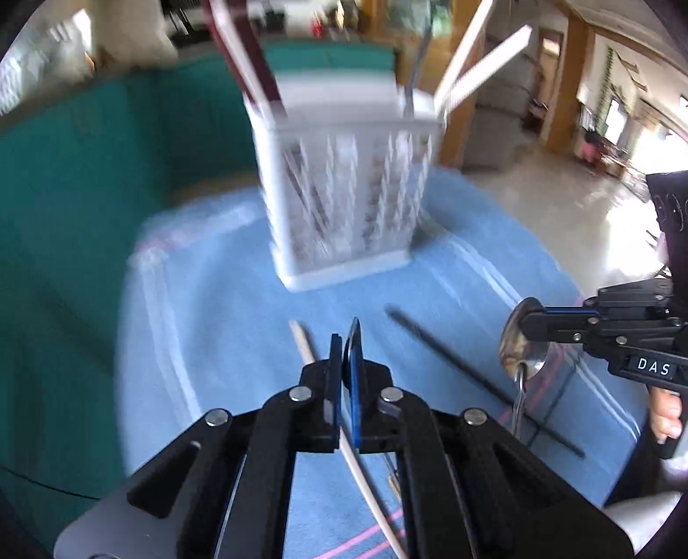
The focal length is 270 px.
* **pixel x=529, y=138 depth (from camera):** 2.83 m.
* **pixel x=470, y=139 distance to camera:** 1.46 m.
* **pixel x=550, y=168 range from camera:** 2.12 m.
